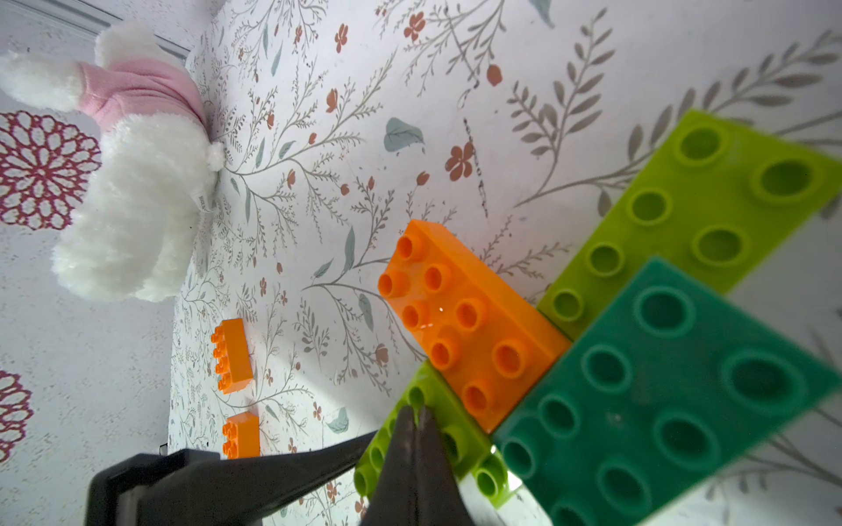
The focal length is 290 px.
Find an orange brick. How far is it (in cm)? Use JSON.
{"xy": [229, 335], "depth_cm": 30.7}
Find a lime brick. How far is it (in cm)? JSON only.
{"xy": [676, 216], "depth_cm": 6.3}
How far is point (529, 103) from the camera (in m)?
0.12
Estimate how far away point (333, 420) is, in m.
0.21
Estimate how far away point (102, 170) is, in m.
0.29
